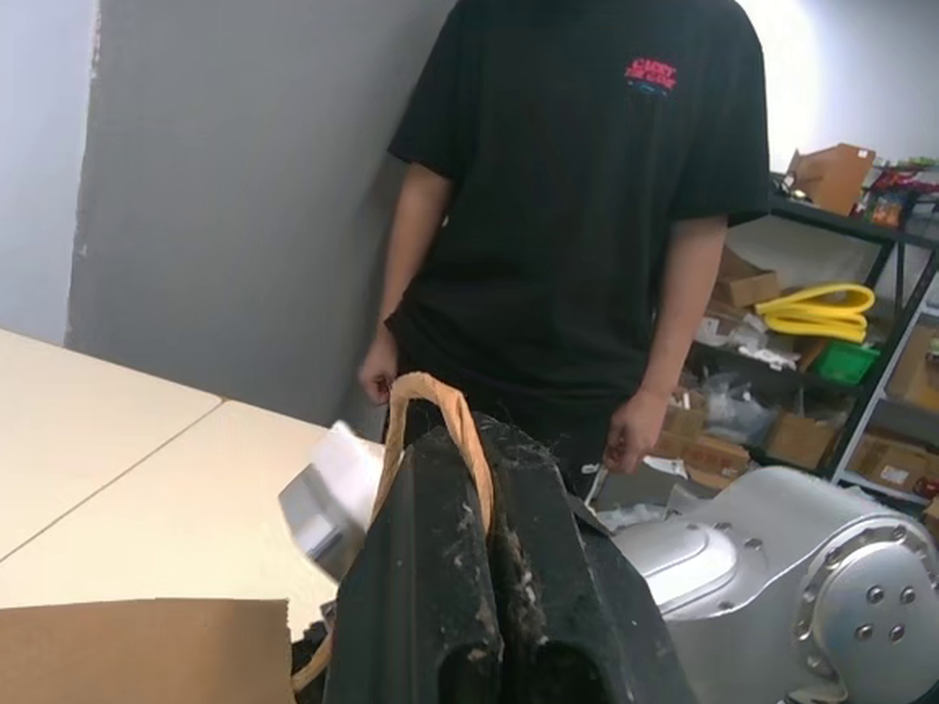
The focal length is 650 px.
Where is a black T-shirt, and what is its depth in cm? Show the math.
Location: (624, 90)
Edges: (450, 203), (764, 205)
Apparent size = √((764 - 450)² + (205 - 203)²) = 314 px
Physical size ≈ 42.5 cm
Depth = focal length × physical size / apparent size = 650 × 42.5 / 314 = 88.0 cm
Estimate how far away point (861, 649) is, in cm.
19.2
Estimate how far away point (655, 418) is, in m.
0.974
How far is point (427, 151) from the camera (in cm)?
90.6
